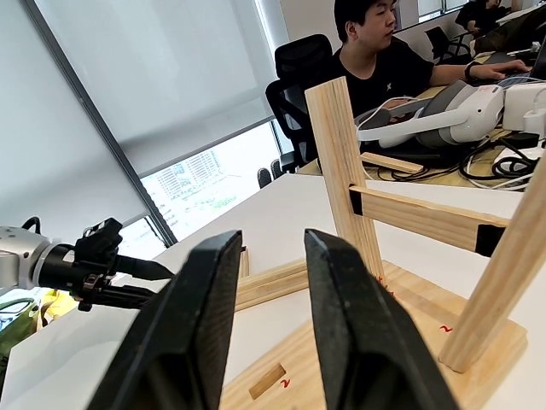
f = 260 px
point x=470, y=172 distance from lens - 47 centimeters
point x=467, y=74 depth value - 98 centimeters
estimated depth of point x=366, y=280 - 7 centimeters
